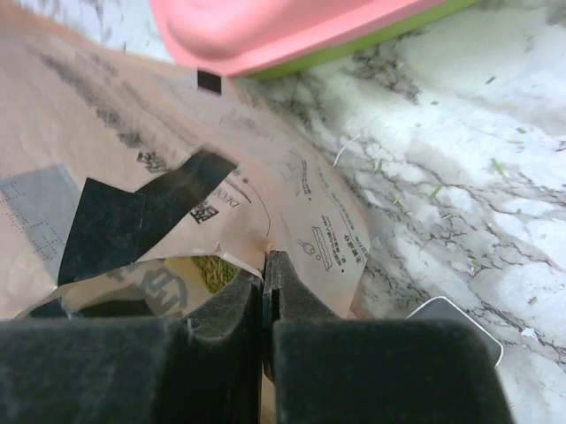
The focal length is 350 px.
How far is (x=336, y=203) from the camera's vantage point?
0.22 meters

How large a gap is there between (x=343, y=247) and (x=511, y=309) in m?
0.14

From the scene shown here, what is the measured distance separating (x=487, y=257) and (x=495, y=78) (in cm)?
13.4

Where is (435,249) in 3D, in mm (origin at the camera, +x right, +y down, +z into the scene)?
(118, 28, 271)

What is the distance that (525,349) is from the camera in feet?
0.81

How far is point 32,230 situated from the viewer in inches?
4.35

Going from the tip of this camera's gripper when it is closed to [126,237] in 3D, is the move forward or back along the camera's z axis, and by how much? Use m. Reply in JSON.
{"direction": "back", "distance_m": 0.026}

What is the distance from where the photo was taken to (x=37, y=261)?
0.11 meters

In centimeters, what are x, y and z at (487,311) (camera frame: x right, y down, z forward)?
(15.1, 7.3, 25.6)

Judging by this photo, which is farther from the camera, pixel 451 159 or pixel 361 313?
pixel 361 313

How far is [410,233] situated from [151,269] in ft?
0.67

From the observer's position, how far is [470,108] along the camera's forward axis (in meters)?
0.26

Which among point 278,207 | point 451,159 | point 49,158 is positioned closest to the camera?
point 49,158

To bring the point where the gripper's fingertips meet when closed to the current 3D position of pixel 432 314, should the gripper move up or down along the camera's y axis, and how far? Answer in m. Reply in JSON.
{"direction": "down", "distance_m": 0.053}

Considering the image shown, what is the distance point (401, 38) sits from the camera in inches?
11.17

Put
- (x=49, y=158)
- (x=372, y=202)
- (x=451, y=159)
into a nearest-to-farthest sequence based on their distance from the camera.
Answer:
(x=49, y=158) → (x=451, y=159) → (x=372, y=202)

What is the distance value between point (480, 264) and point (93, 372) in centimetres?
28.1

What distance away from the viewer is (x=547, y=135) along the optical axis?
24.3cm

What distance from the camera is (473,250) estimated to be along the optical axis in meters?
0.26

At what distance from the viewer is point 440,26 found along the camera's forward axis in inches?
10.70

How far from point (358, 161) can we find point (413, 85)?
0.242 feet

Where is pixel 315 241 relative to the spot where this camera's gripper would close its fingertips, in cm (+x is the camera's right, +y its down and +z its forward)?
(2.4, -0.3, 4.2)

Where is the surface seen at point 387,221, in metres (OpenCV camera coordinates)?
(0.085, 0.006, 0.285)

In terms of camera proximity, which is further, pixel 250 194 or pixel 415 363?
pixel 250 194

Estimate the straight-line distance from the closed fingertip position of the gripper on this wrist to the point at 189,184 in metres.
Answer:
0.05

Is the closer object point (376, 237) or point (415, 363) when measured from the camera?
point (415, 363)

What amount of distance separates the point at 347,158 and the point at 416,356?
0.910 feet
